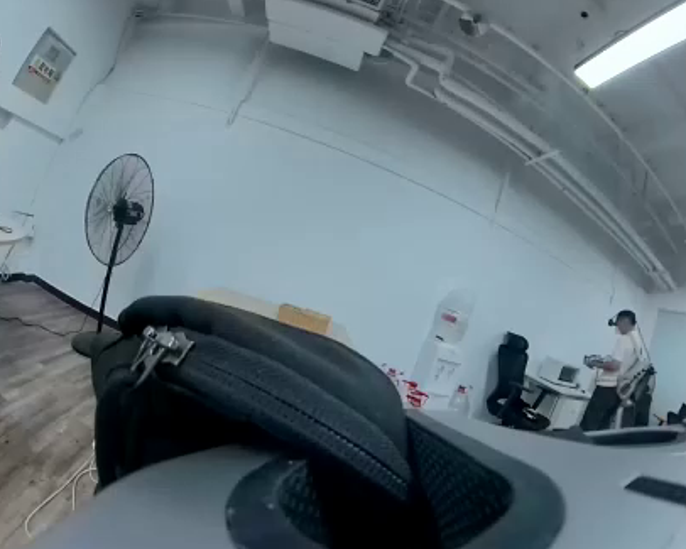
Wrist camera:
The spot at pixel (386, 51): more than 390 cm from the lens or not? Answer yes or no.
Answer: No.
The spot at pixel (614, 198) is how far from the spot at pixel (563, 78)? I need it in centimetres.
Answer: It comes to 184 cm.
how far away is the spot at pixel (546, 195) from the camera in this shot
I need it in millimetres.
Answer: I'd estimate 2391 mm.
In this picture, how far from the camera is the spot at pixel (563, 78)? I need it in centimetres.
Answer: About 128 cm.
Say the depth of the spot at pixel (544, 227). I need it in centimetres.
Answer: 239 cm.
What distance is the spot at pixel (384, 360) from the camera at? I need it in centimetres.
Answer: Around 221 cm.
